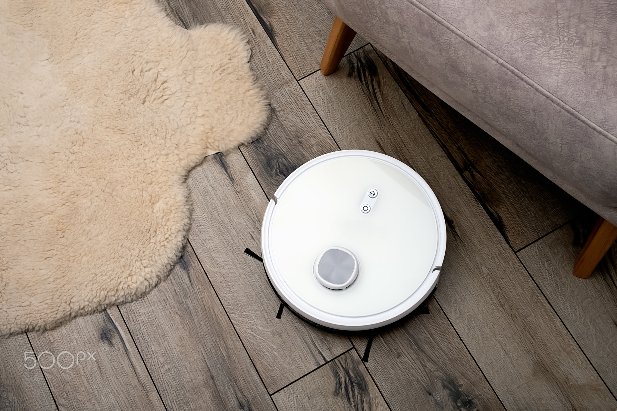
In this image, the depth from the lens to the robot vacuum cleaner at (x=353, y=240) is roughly 0.996 m.
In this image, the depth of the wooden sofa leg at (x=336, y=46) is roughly 1.179 m.
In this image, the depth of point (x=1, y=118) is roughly 1.217 m.
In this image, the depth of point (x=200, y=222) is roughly 1.174 m.
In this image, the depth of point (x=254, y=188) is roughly 1.191 m.
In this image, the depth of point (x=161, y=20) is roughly 1.275 m.
